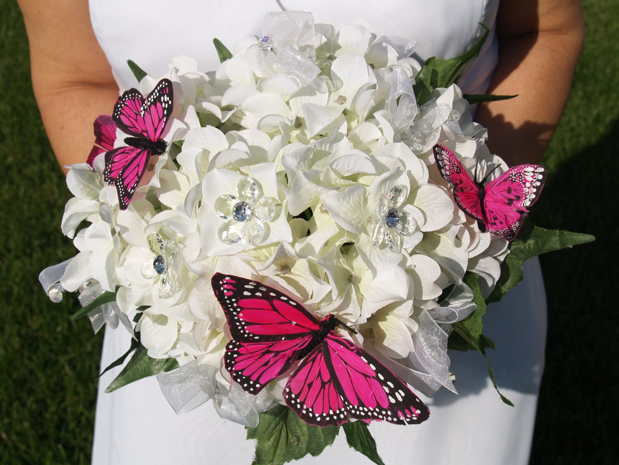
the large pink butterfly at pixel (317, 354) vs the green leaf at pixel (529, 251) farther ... The green leaf.
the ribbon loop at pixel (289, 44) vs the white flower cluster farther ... The ribbon loop.
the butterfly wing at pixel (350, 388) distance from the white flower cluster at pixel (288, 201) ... 101 mm.
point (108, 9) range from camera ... 568 mm.
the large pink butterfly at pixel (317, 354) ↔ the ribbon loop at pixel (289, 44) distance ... 182 mm.
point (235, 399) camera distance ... 474 mm.
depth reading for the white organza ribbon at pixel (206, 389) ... 473 mm.
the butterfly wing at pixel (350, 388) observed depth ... 413 mm.
